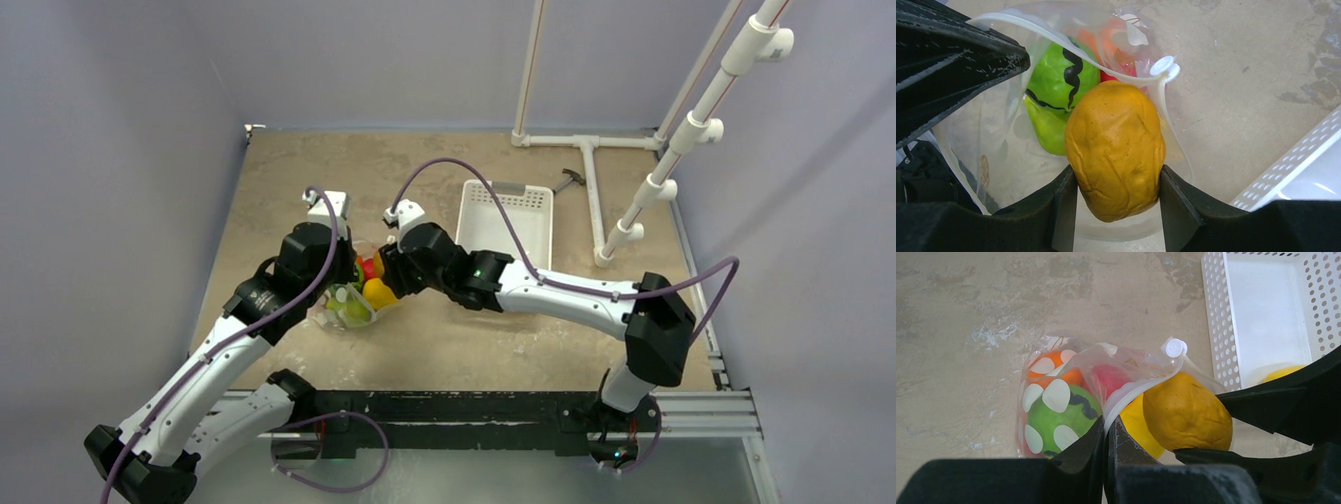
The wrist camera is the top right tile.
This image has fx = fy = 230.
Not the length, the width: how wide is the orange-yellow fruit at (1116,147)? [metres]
0.056 m
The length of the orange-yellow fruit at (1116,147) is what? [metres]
0.079 m
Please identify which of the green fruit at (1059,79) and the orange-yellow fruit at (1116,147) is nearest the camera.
The orange-yellow fruit
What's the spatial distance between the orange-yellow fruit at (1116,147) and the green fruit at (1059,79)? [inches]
4.5 in
